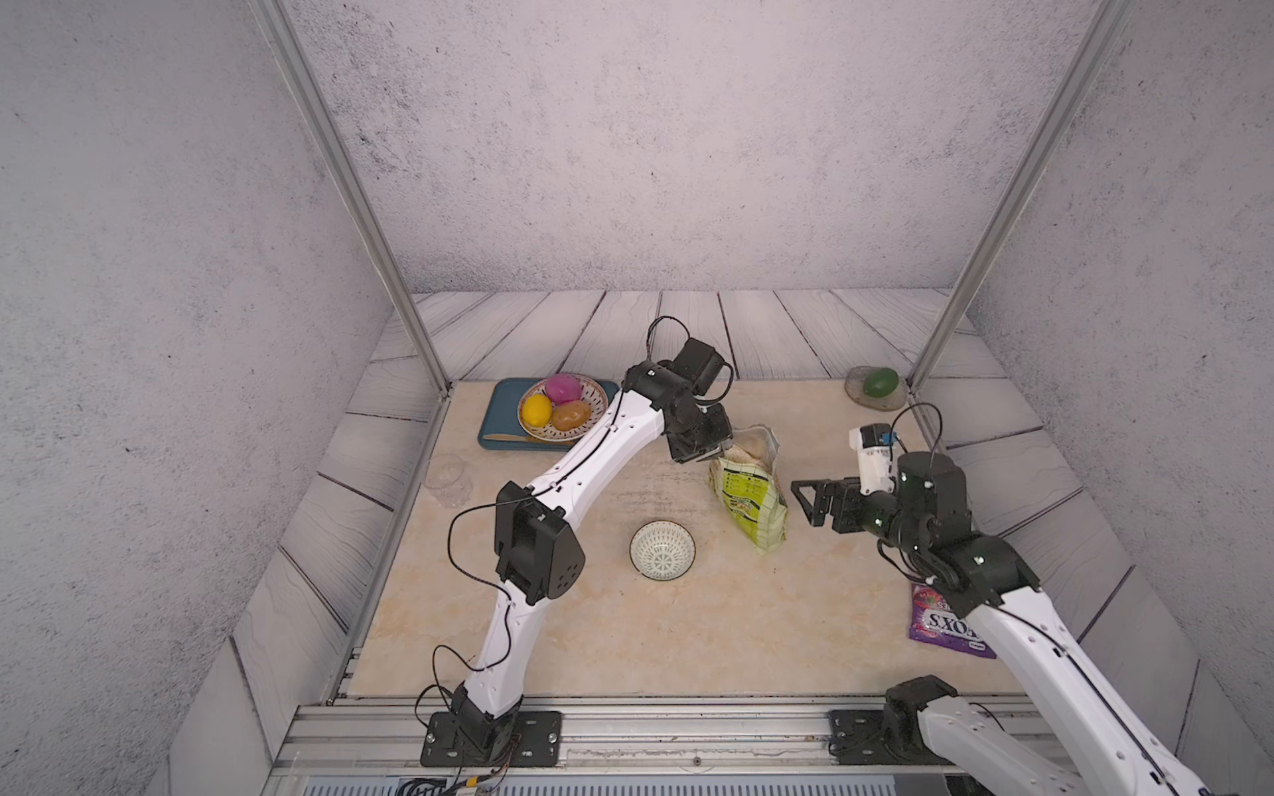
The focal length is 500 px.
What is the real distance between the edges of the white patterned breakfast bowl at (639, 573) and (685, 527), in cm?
11.8
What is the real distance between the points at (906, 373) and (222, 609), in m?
1.373
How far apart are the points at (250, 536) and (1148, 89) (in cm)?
135.6
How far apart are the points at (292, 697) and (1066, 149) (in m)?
1.495
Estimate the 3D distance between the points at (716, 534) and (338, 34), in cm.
101.6
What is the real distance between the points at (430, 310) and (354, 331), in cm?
20.7
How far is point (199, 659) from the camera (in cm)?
60.4
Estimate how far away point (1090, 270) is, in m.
0.777
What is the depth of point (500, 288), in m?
1.078
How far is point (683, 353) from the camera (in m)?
0.699
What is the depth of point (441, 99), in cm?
80.8
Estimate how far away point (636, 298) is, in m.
1.092
